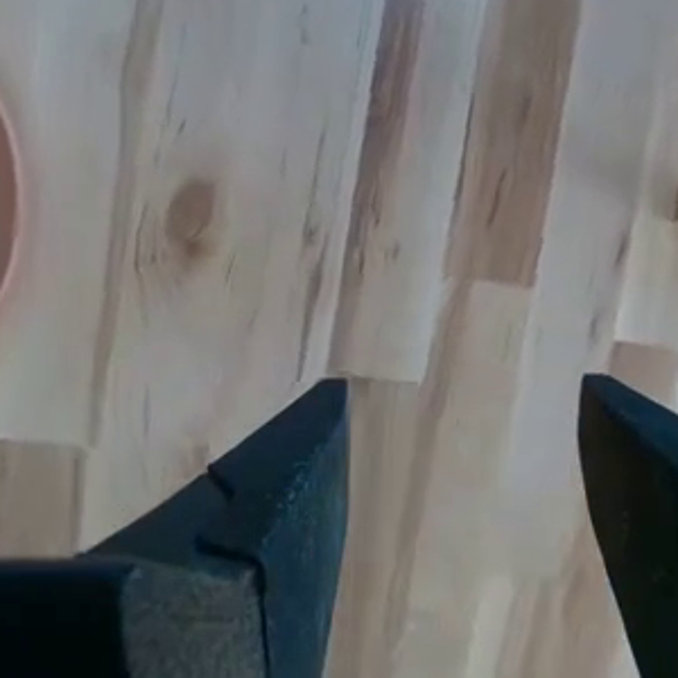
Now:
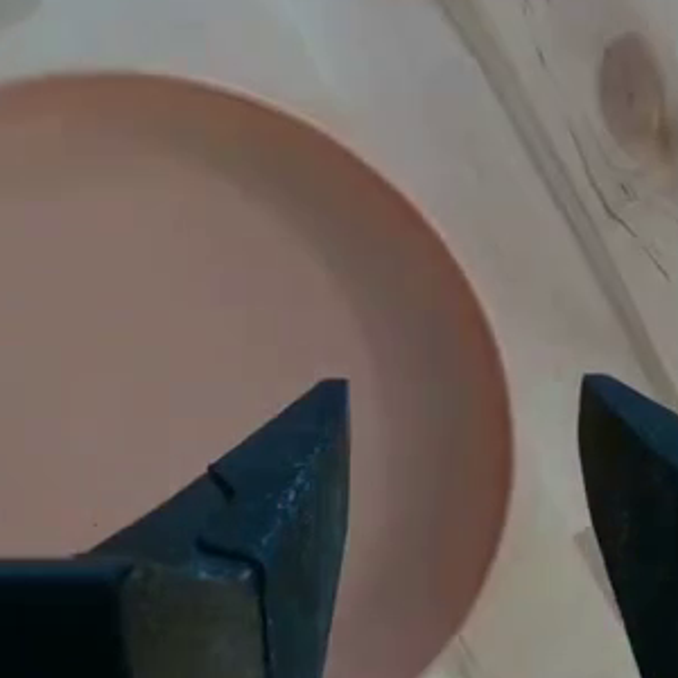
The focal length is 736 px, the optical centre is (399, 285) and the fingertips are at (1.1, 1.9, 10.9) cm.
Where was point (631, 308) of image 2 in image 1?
[111, 327]
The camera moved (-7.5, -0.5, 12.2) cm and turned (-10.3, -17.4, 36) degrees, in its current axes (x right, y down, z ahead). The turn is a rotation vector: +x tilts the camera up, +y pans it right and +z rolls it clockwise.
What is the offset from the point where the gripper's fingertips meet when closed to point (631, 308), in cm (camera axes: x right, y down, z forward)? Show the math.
Same point in image 1: (111, 327)
Lens distortion: small
With the camera's turn undone = (111, 327) rotated by (10.3, 17.4, -36) degrees = (370, 288)
Parallax in x = 370 - 631 = -261 px
Pixels from centre = 370 - 399 = -29 px
Depth = (focal length * move right - pixels from centre * move ahead) / parallax = (736 * (-7.5) - (-29) * 12.2) / (-261) = (-5520 - (-353.8)) / (-261) = -5166.2 / (-261) = 19.8 cm
Right of the camera = (x - centre x) * depth / focal length = (631 - 399) * 19.8 / 736 = 6.2 cm
Down from the camera = (y - centre y) * depth / focal length = (308 - 285) * 19.8 / 736 = 0.6 cm
Offset = (right, down, depth) - fingertips = (6.2, 0.6, 19.8) - (1.1, 1.9, 10.9) = (5.1, -1.3, 8.9) cm
Is that point where the fingertips would close? no
